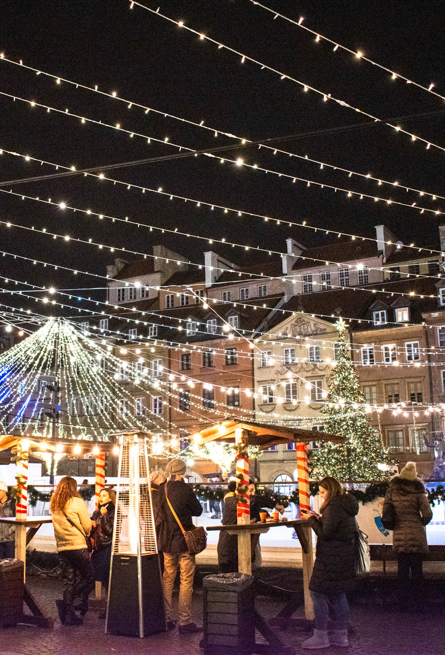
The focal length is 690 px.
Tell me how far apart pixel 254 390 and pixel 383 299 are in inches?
373

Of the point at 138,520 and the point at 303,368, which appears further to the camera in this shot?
the point at 303,368

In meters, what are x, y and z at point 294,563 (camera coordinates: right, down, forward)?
(1.27, 4.14, 12.03)

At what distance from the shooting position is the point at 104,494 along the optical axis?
1023 centimetres

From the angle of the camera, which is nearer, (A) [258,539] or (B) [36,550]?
(A) [258,539]

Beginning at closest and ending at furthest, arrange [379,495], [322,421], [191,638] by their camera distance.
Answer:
[191,638], [379,495], [322,421]

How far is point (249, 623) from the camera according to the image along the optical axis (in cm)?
659

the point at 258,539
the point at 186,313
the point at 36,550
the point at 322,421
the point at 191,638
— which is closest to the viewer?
the point at 191,638

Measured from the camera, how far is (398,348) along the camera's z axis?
37.8 m

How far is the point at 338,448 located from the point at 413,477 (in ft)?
67.9

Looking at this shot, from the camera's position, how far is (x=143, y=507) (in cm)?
860

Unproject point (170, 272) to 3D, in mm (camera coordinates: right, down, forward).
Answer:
(-3871, -4130, 51344)

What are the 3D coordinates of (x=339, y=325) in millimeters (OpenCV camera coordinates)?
(5202, -77, 30359)

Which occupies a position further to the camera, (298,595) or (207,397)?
(207,397)

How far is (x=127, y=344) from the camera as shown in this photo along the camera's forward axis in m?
47.1

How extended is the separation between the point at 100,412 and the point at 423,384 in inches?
859

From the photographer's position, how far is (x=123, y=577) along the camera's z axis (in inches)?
309

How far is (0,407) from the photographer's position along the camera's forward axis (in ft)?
79.2

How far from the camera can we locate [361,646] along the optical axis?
23.7ft

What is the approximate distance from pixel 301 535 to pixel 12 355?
63.3 feet

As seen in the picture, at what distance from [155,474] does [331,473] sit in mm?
21697

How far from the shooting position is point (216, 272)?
160ft

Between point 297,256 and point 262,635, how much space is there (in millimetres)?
34467
